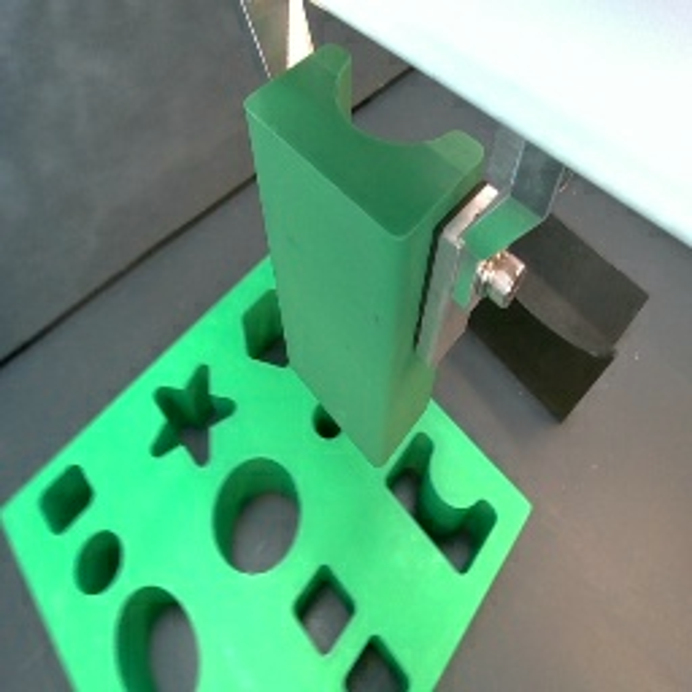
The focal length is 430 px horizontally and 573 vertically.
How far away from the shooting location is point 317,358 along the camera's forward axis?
0.619 feet

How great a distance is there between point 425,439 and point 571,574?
0.126 m

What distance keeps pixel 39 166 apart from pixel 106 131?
0.057 metres

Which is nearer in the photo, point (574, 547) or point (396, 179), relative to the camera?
point (396, 179)

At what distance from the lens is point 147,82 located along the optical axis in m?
0.376

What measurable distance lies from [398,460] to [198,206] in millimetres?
271

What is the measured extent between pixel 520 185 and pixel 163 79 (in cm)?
38.2

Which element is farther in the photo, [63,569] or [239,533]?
[239,533]

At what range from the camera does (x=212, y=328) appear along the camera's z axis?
307 millimetres

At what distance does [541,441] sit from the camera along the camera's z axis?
327mm

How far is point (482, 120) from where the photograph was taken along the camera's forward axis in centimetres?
48.6

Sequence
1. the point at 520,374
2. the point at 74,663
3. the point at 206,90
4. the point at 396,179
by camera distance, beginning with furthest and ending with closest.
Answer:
1. the point at 206,90
2. the point at 520,374
3. the point at 74,663
4. the point at 396,179

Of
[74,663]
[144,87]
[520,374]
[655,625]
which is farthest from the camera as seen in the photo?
[144,87]

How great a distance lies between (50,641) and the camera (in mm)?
269

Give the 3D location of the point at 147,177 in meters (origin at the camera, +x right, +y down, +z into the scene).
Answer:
(-0.175, -0.118, 0.385)

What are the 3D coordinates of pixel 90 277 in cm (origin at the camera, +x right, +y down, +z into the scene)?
(-21.9, -4.8, 37.2)

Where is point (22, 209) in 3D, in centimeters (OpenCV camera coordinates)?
(-25.7, -8.5, 34.2)

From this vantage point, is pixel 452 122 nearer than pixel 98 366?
No

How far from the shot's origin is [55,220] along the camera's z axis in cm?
35.4

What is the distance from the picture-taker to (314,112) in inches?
5.03

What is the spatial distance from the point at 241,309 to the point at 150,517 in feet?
0.403

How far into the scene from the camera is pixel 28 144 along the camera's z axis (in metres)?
0.339

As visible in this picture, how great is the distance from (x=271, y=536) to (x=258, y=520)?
0.013 m
